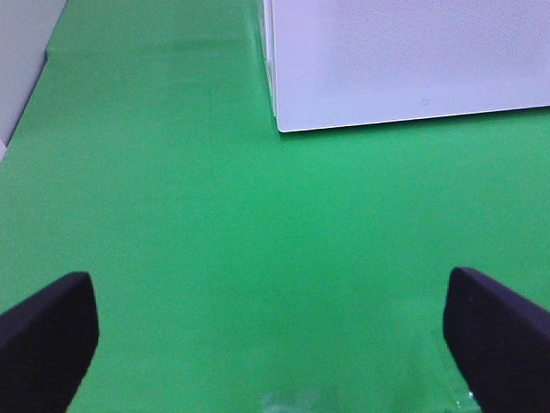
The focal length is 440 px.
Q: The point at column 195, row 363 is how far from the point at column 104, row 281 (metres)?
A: 0.125
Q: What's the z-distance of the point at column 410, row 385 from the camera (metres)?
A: 0.351
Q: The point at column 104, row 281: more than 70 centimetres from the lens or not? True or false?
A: False.
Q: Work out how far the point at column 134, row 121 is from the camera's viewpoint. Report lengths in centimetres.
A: 57.0
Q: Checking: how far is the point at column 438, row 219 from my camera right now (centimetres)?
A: 44.9
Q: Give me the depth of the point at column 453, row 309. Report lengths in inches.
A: 4.7
